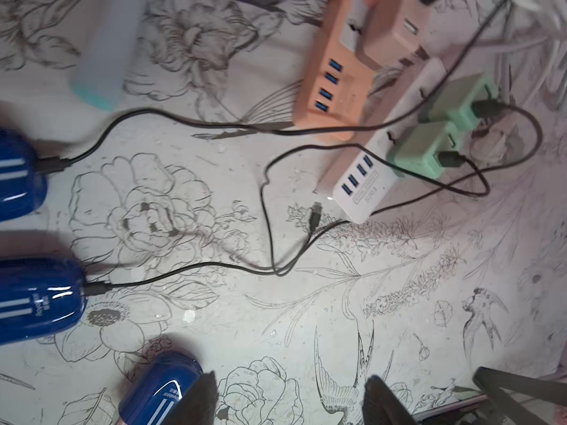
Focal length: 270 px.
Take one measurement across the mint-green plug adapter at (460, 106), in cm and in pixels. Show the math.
Physical span: about 4.6 cm
Edge pixels: (443, 87), (477, 125)
Span in pixels = sqrt((477 - 443)^2 + (125 - 87)^2) = 51 px
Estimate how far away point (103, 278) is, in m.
0.219
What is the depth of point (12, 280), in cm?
17.2
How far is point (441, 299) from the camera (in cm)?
37.6
